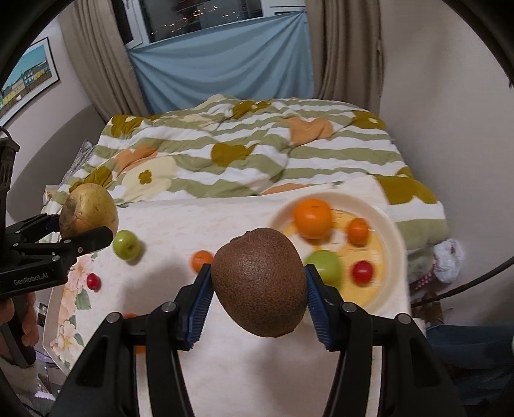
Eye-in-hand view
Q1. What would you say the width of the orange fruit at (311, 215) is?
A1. Best guess: 5.1 centimetres.

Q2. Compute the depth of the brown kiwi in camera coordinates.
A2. 9.1 centimetres.

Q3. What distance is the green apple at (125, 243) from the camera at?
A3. Approximately 27.1 centimetres.

